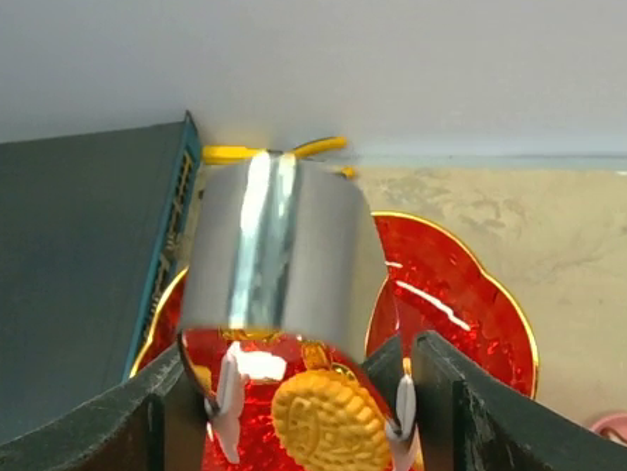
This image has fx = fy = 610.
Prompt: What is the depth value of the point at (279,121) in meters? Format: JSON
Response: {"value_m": 0.651}

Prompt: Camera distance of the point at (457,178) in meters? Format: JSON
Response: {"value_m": 0.596}

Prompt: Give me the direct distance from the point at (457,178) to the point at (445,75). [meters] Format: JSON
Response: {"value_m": 0.097}

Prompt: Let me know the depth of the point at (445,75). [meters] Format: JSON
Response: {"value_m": 0.565}

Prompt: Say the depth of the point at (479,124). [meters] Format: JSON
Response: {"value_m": 0.598}

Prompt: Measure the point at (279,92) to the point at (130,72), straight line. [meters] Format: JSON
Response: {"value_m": 0.158}

